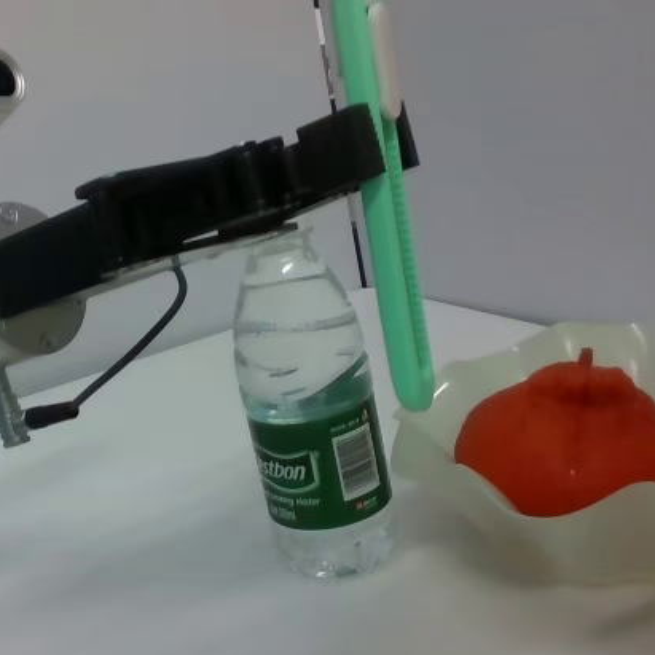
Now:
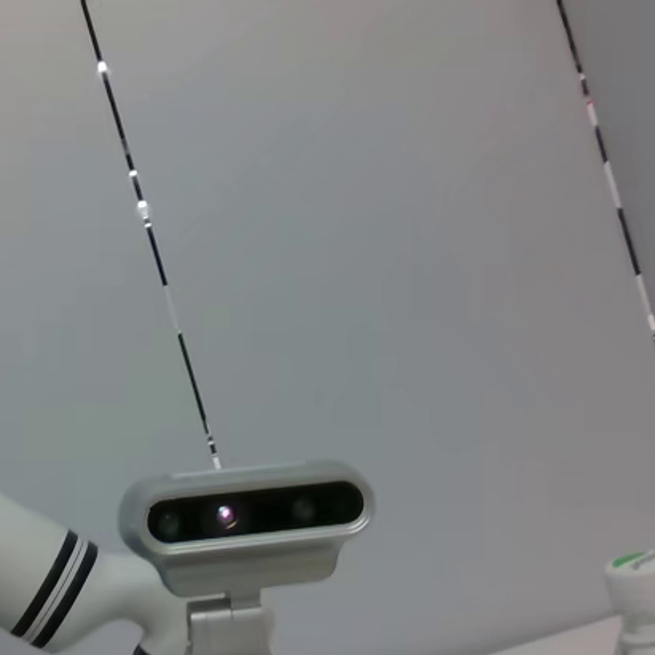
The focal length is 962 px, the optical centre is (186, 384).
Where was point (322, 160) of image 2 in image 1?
out of view
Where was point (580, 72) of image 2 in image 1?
out of view
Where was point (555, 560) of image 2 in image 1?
[217, 265]
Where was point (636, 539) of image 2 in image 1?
hidden
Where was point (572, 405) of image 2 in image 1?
[241, 111]
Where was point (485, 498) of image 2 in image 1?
hidden
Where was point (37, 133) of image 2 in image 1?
out of view
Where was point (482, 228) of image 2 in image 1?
out of view
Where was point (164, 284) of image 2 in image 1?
out of view
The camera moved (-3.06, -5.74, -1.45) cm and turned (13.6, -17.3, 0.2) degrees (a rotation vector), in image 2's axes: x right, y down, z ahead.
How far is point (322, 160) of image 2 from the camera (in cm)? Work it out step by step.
Match in image 1: out of view, so can't triangulate
Depth ≈ 82.9 cm
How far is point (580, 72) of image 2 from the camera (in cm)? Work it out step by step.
Match in image 1: out of view, so can't triangulate
Depth ≈ 84.0 cm
